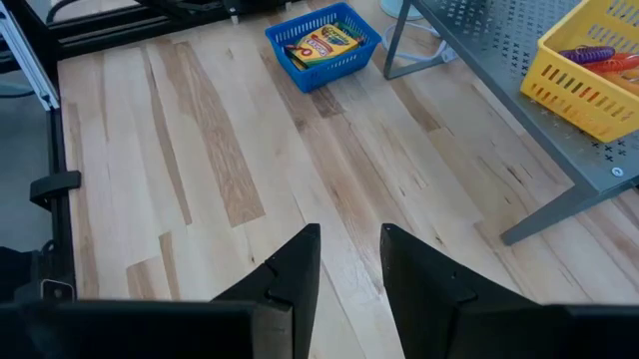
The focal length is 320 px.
- Which has more distance from the camera: the surface at (149, 163) or the surface at (327, 262)?
- Given the surface at (327, 262) and the surface at (149, 163), the farther one from the lens is the surface at (149, 163).
- From this vantage point, how far off is the surface at (590, 295)?
- The surface at (590, 295) has a depth from the camera of 38.2 cm.
- Kindly provide the distance between the surface at (456, 97) and the surface at (590, 295).
- The vector from the surface at (456, 97) to the surface at (590, 295) has a length of 32.5 cm.
- How far does the camera sit from the surface at (456, 97)?
- In camera coordinates, the surface at (456, 97) has a depth of 52.6 cm.
- From the camera's point of view, is the surface at (435, 193) more than 18 cm away?
- yes
